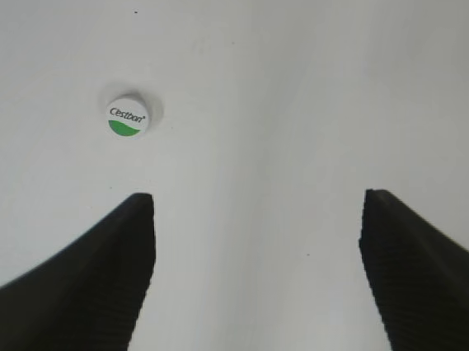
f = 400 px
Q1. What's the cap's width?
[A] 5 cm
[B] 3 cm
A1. [B]

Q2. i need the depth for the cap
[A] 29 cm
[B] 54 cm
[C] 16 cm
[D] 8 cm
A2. [A]

